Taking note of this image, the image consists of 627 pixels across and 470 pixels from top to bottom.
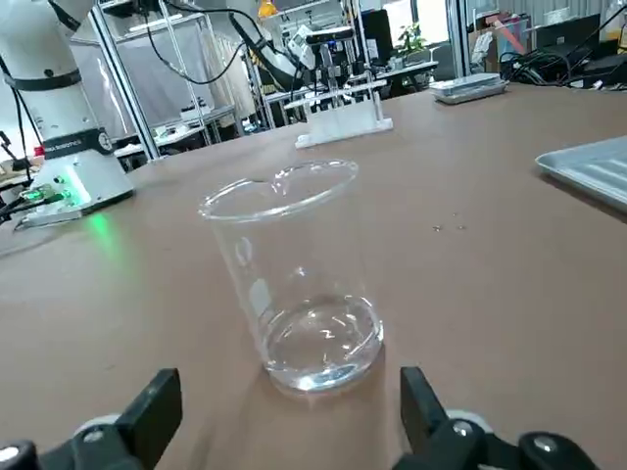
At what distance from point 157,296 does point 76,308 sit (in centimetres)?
8.4

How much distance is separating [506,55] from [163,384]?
49.99 inches

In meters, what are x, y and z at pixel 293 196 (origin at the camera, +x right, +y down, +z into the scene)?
(-0.012, -0.023, 0.216)

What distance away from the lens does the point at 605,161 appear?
357mm

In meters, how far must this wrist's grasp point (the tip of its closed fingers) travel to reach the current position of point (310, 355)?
0.051

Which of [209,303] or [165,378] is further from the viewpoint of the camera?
[209,303]

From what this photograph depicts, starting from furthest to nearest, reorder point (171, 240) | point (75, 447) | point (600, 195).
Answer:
point (171, 240) > point (600, 195) > point (75, 447)

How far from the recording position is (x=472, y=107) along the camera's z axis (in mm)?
823

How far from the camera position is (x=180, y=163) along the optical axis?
1.151m

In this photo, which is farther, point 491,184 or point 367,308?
point 491,184

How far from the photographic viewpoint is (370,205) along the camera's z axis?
415 millimetres

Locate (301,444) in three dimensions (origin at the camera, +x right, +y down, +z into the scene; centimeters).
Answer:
(-0.6, 9.0, 16.3)

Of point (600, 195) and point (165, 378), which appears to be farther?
point (600, 195)

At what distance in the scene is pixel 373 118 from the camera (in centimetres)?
82.4

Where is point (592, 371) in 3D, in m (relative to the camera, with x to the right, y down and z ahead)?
(0.118, 0.057, 0.160)

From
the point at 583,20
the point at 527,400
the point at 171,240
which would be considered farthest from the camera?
the point at 583,20

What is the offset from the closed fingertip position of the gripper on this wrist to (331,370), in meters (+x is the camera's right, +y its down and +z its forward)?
(0.017, 0.015, 0.041)

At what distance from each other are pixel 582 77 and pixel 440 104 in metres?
0.300

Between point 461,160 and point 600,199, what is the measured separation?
20.5 cm

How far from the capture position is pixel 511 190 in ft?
1.176

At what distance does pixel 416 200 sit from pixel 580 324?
0.227 metres

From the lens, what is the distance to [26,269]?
0.504 meters

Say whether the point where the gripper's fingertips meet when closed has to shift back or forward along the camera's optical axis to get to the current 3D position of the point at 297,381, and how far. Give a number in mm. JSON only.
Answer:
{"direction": "forward", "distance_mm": 41}

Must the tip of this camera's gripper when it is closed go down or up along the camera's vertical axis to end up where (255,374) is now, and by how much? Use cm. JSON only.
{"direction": "down", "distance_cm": 2.2}

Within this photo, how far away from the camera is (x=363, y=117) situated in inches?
32.56

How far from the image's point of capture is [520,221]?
29.7cm

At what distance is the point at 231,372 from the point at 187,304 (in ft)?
0.355
